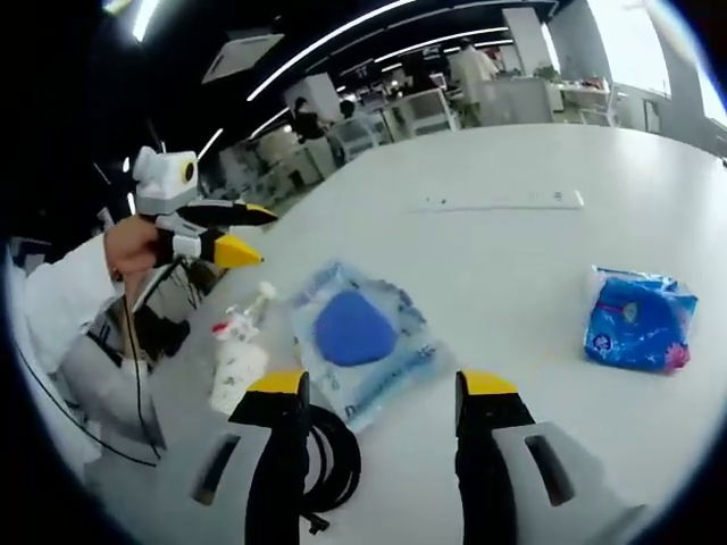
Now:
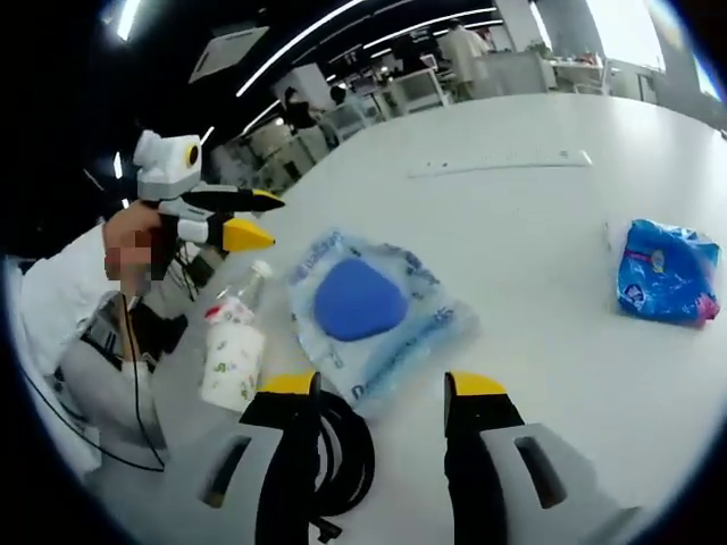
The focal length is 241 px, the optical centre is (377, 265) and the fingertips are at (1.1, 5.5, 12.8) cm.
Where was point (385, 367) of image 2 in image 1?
[374, 392]
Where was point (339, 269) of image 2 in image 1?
[338, 299]
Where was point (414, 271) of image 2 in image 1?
[404, 309]
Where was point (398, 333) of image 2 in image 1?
[386, 363]
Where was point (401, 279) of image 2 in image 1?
[393, 315]
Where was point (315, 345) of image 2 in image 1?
[315, 367]
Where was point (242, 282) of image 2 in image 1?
[248, 301]
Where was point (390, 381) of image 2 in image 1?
[378, 405]
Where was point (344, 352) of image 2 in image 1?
[340, 376]
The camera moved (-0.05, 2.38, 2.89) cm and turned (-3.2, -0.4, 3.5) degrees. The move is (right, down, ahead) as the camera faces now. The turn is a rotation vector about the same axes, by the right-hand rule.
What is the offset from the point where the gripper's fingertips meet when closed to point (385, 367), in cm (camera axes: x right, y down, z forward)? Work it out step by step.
Match in image 1: (374, 392)
Lens distortion: small
Corrected for the turn = (374, 392) rotated by (3.2, 0.4, -3.5) degrees = (383, 375)
Shift in y = 375 - 367 = 8 px, too small to triangulate
Estimated depth ≈ 14.4 cm
Right of the camera ≈ 0.5 cm
Down from the camera ≈ 6.5 cm
From the fingertips = (right, down, depth) - fingertips = (0.5, 6.5, 14.4) - (1.1, 5.5, 12.8) = (-0.6, 1.0, 1.6) cm
Between the fingers? no
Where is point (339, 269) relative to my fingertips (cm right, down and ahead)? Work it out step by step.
Match in image 1: (338, 299)
Lens distortion: small
Corrected for the turn = (338, 299) rotated by (3.2, 0.4, -3.5) degrees = (342, 288)
Shift in y = 288 - 269 = 19 px
Pixels from centre = 288 - 265 = 23 px
Depth = (focal length × move down - pixels from centre × move ahead) / shift = (241 × 2.38 - 23 × 2.89) / 19 = (573.58 - 66.47) / 19 = 507.11 / 19 = 26.7 cm
Right of the camera = (x - centre x) × depth / focal length = (339 - 377) × 26.7 / 241 = -4.2 cm
Down from the camera = (y - centre y) × depth / focal length = (269 - 265) × 26.7 / 241 = 0.4 cm
From the fingertips = (right, down, depth) - fingertips = (-4.2, 0.4, 26.7) - (1.1, 5.5, 12.8) = (-5.3, -5.1, 13.9) cm
Between the fingers? no
